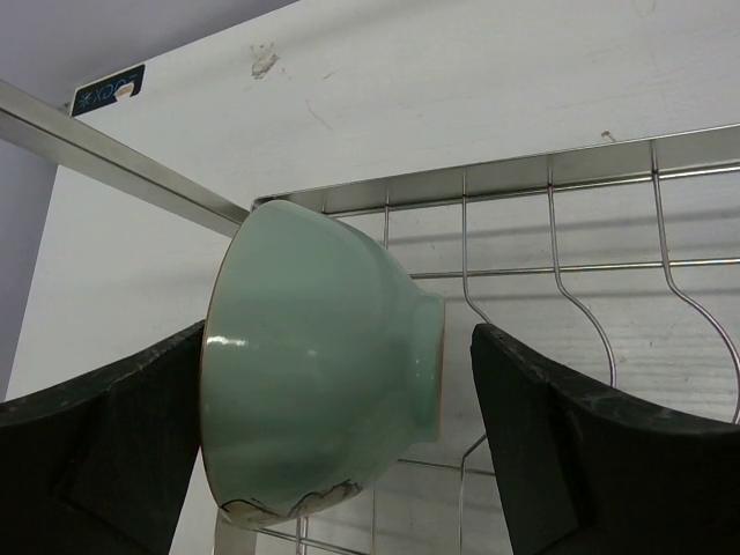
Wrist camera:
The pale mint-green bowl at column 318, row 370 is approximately 2.8 inches in width.
